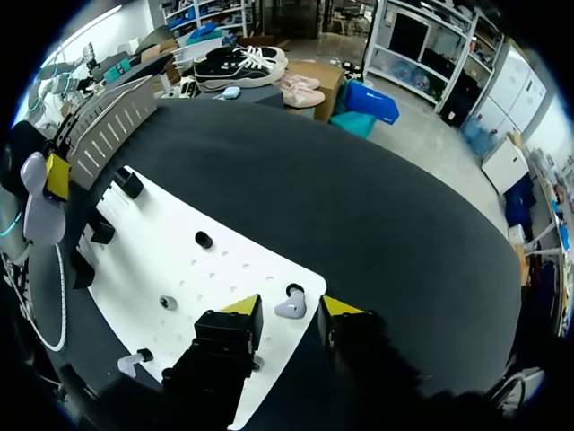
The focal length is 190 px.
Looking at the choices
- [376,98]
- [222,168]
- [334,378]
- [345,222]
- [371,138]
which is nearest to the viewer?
[334,378]

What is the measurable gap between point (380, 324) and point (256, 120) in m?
0.252

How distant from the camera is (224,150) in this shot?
19.6 centimetres

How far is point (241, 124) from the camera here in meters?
0.216

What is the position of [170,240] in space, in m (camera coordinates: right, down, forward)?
(-0.106, 0.013, 0.143)

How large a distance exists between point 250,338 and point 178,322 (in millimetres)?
88

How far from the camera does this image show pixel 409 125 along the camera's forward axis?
146.8 centimetres

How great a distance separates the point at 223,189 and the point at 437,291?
23.1 centimetres

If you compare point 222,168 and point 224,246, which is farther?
point 222,168

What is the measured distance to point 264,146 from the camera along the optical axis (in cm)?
19.7

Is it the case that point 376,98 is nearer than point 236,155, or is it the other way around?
point 236,155

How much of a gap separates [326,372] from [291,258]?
9.7cm

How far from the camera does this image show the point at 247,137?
0.204 m

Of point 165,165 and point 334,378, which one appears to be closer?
point 334,378

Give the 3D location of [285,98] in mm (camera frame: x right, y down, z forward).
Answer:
(-19, -463, 578)

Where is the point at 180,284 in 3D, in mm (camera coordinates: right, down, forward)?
(-88, 47, 128)

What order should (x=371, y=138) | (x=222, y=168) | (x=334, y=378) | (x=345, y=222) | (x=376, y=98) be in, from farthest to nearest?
(x=371, y=138)
(x=376, y=98)
(x=222, y=168)
(x=345, y=222)
(x=334, y=378)

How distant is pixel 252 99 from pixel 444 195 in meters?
0.527

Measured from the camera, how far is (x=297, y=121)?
0.719ft

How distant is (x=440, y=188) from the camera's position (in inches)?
7.30

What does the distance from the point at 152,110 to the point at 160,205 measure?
27.5cm

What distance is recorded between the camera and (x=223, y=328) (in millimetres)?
68

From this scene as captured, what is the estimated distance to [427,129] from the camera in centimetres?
148.0
